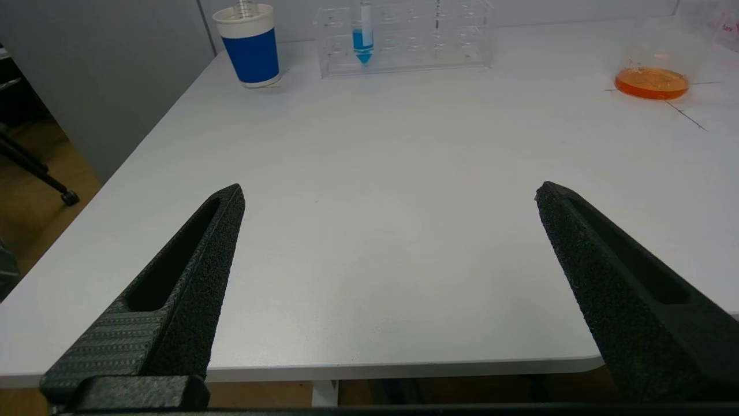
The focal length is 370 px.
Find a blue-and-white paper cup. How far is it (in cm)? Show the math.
Position in the image: (247, 32)
Endpoints: (226, 49), (275, 44)
Span in pixels = sqrt((275 - 226)**2 + (49 - 44)**2) = 49 px
Actual span ~ 6.4 cm
Distance = focal length * actual span / span in pixels = 370 * 6.4 / 49 = 48.3 cm
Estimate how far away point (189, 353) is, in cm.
8.0
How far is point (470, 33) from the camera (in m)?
0.577
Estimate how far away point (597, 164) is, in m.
0.334
